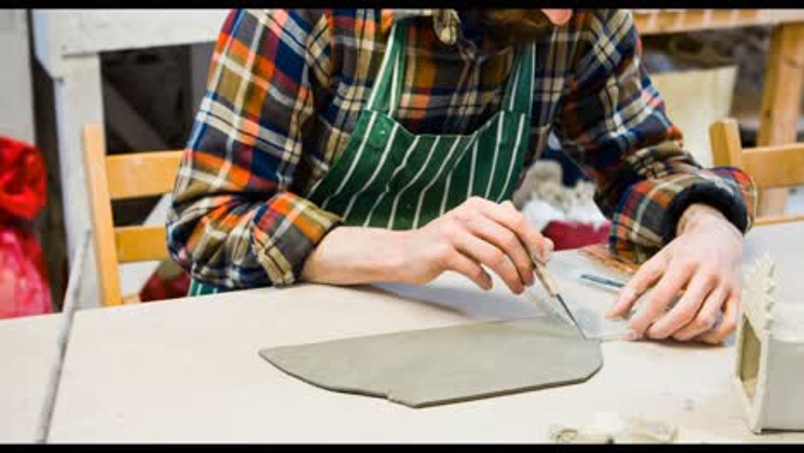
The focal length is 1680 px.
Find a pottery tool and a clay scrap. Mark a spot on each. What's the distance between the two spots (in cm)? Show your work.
Pottery tool: at (554, 290), depth ≈ 164.6 cm
Clay scrap: at (445, 362), depth ≈ 156.8 cm
Difference across the image ≈ 12.6 cm
Depth difference = 164.6 - 156.8 = 7.8 cm
Distance = sqrt(difference across the image^2 + depth difference^2) = sqrt(12.6^2 + 7.8^2) = 14.8 cm
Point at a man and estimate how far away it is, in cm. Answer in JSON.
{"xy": [447, 158], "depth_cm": 190.4}
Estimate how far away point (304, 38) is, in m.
1.78
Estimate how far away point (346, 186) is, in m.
1.89
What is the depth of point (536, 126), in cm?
198.3
